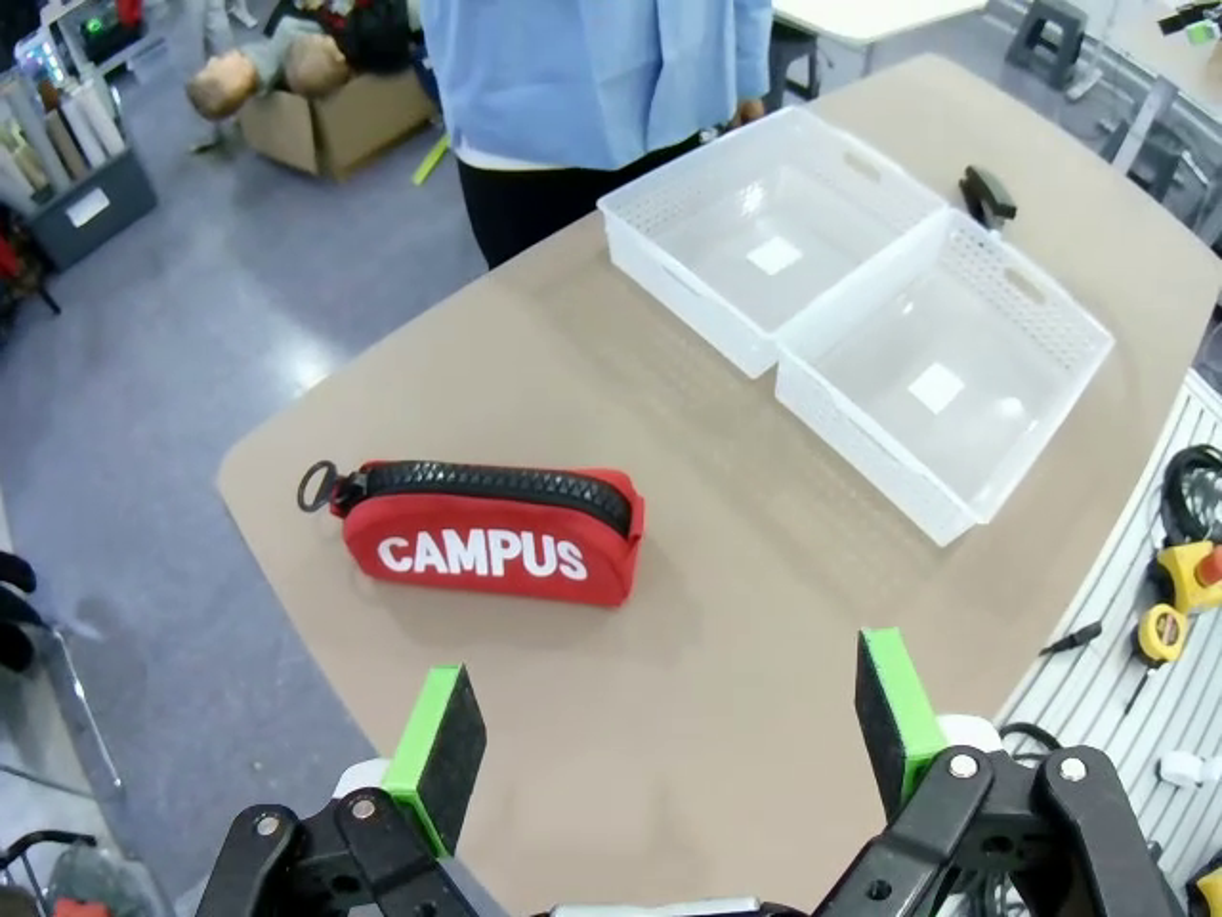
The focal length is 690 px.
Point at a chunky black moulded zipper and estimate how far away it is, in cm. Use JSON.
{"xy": [587, 495], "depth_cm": 43.3}
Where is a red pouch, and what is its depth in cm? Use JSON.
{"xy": [541, 533], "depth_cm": 45.8}
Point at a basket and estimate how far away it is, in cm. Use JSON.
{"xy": [940, 367], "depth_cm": 60.4}
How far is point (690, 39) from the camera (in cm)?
64.4
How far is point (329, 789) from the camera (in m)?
1.247
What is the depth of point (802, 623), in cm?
49.3
